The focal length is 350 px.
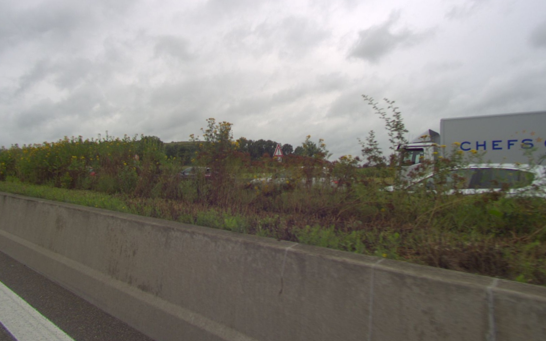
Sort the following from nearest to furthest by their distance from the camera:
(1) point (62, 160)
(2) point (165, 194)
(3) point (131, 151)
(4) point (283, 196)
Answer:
1. (4) point (283, 196)
2. (2) point (165, 194)
3. (3) point (131, 151)
4. (1) point (62, 160)

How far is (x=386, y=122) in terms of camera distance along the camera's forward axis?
143 inches

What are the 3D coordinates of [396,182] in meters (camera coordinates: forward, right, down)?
(3.44, 1.19, 0.11)

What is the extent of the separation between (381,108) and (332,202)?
1.17m

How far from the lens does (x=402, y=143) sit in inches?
135

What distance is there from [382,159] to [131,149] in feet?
17.8

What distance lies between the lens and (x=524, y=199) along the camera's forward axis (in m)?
3.03

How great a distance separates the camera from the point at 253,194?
536cm

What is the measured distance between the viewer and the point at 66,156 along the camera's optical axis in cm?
857

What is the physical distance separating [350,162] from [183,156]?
2862mm

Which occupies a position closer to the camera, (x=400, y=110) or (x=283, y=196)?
(x=400, y=110)

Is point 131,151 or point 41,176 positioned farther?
point 41,176

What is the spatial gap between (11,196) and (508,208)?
7185 mm

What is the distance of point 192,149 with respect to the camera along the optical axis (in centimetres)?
568

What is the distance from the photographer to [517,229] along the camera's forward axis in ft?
9.73

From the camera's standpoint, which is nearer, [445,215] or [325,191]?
[445,215]

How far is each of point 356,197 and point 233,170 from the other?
2.22 meters

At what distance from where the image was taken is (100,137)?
748cm

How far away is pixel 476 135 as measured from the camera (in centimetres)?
1314

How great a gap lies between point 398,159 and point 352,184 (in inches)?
21.7

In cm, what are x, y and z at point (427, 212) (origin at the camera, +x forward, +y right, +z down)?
(331, 141, 38)

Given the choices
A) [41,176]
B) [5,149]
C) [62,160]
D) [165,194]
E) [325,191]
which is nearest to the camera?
[325,191]

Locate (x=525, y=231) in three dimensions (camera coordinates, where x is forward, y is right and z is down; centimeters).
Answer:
(296, 202, 47)
